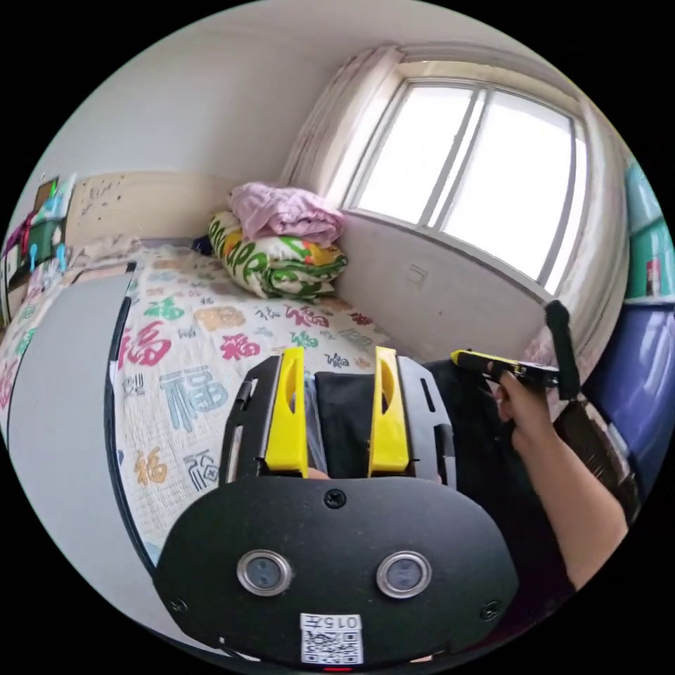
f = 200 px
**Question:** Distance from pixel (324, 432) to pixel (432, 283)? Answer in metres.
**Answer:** 1.049 metres

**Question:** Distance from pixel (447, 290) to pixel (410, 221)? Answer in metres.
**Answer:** 0.708 metres

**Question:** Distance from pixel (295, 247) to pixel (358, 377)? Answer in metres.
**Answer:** 0.989 metres

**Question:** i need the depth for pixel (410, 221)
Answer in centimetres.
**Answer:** I'd estimate 129.2 centimetres.

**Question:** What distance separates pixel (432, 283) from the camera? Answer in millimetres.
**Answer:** Depth: 1035 millimetres.

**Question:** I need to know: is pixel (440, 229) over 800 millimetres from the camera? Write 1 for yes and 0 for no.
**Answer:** 1

